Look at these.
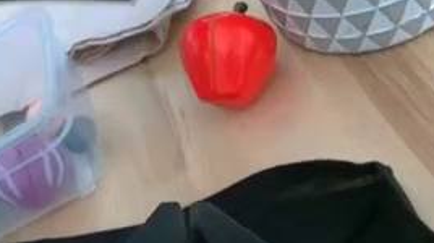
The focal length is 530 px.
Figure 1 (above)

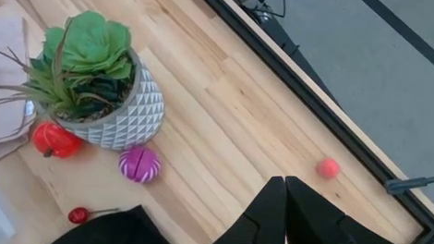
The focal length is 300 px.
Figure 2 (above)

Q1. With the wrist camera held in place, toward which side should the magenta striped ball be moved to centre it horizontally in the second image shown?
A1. Right.

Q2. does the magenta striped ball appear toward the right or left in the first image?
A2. Left.

